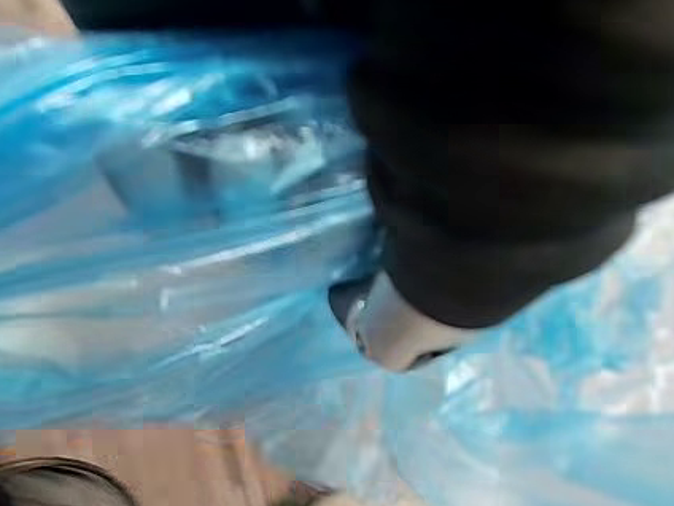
[request] Could you estimate how far the bag at <72, 237> is from the camera?
[reply] 8.9cm.
[request] How far does point <29, 155> lie from the point of view of this shot?
[reply] 7.9cm.
[request] Which is farther out, point <229, 199> or point <528, 218>?
[reply] Point <229, 199>.
[request] Let me know whether point <83, 51> is farther from the camera than 10cm. Yes or no?
[reply] No.
